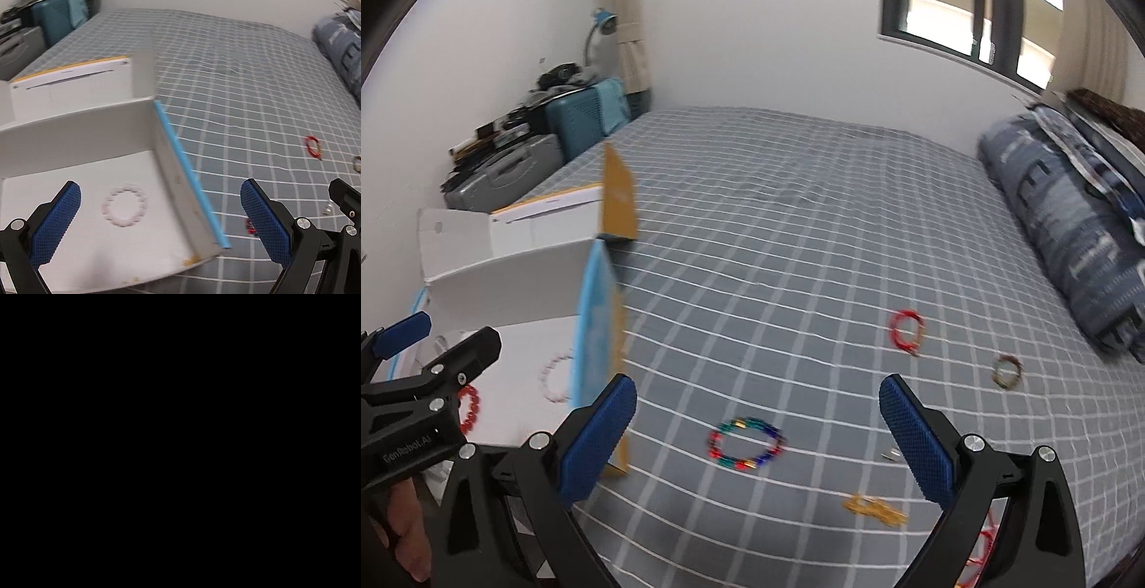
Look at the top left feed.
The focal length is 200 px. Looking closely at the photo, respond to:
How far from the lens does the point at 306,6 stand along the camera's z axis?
811 millimetres

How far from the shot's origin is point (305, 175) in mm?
367

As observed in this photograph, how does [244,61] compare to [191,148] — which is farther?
[244,61]

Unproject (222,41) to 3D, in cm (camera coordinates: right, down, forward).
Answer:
(20.9, -49.3, 83.9)

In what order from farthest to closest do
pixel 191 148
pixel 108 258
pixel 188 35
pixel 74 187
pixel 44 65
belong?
pixel 188 35 > pixel 44 65 > pixel 191 148 > pixel 108 258 > pixel 74 187

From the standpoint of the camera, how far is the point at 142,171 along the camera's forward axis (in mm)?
347

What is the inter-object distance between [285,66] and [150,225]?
83.7cm

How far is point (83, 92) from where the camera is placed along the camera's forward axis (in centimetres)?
44.8

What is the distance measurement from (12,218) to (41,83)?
33.9cm

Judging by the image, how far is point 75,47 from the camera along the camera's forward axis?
0.723 meters

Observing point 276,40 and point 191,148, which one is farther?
point 276,40

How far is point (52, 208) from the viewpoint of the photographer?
7.4 centimetres

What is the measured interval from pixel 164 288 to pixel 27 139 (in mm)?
304

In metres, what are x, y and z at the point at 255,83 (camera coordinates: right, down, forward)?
(0.258, -0.206, 0.616)

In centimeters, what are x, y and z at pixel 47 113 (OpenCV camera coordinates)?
(-34.1, -8.2, 42.2)

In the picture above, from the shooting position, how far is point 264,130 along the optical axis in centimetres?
45.7

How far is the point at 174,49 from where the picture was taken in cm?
74.8

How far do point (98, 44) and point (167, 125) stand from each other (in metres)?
0.733

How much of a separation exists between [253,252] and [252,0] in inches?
48.42

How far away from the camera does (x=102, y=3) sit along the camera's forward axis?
39.77 inches

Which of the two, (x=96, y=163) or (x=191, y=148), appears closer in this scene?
(x=96, y=163)

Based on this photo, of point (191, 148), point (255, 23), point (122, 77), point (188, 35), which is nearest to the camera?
point (191, 148)

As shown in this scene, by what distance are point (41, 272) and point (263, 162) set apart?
449 millimetres
